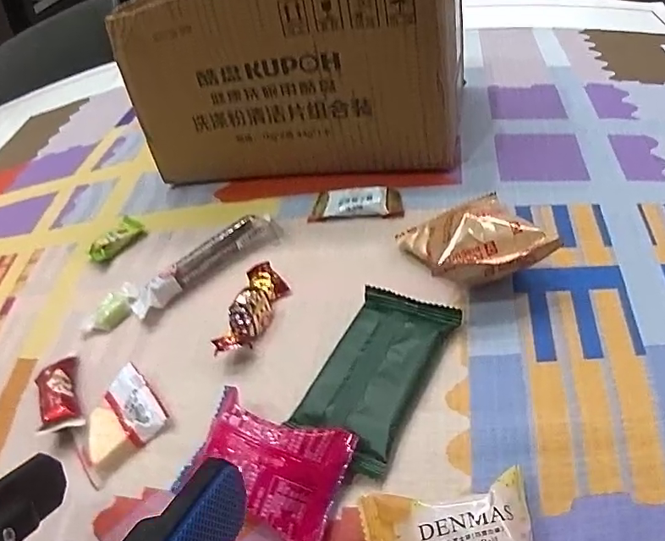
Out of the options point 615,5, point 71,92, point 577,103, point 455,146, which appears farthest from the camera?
point 71,92

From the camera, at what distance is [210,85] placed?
340mm

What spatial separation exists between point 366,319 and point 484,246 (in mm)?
69

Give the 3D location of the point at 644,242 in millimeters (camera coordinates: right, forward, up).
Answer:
(182, 268, 19)

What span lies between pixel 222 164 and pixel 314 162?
7.5cm

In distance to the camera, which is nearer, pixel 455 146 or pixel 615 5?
pixel 455 146

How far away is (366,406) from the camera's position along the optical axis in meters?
0.226

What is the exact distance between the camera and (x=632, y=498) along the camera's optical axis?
0.563 ft

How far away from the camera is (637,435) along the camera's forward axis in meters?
0.190

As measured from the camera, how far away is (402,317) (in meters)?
0.257

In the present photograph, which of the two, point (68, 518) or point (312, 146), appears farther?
point (312, 146)

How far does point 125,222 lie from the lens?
396mm

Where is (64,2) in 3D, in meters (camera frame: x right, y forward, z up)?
(-1.339, 1.996, 1.241)

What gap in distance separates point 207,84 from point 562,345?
280 mm

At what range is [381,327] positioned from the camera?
10.06 inches

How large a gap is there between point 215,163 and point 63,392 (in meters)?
0.203

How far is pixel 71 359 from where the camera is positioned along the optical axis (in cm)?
30.2

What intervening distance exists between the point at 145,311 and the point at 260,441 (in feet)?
0.510

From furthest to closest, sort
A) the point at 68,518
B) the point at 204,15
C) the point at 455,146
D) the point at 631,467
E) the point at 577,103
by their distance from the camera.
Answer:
the point at 577,103, the point at 455,146, the point at 204,15, the point at 68,518, the point at 631,467

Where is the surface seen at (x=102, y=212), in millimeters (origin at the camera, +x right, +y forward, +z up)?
(-206, 430, 52)

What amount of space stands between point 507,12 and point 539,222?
44.2 centimetres

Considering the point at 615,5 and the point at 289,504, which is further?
the point at 615,5

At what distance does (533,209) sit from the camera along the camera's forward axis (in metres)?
0.308
